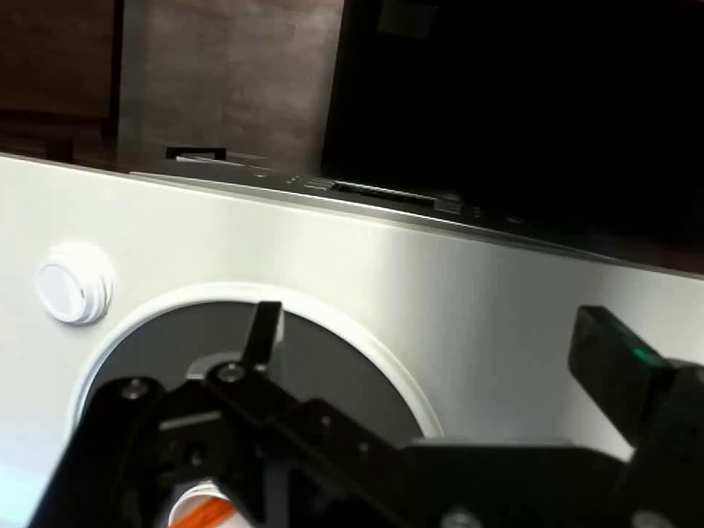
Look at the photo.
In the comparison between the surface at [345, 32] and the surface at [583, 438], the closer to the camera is the surface at [583, 438].
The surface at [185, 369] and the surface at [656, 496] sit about 0.566 m from each other.
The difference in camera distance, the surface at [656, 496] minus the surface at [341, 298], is -0.483 m.
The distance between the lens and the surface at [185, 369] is 0.587 m.
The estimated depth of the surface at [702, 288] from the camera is 0.498 m.
